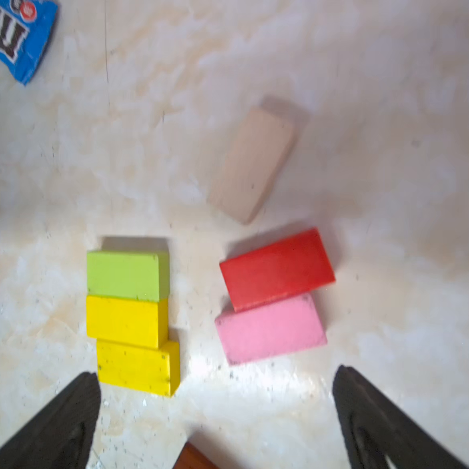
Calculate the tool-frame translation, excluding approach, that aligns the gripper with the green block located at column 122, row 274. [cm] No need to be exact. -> left 7 centimeters; down 2 centimeters
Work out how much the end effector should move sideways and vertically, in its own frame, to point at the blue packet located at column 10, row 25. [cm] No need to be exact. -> left 16 centimeters; up 13 centimeters
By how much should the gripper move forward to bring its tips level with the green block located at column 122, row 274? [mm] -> 94 millimeters
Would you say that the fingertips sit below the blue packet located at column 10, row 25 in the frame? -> yes
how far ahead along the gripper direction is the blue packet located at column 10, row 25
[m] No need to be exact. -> 0.19 meters
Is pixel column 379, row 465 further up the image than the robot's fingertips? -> no
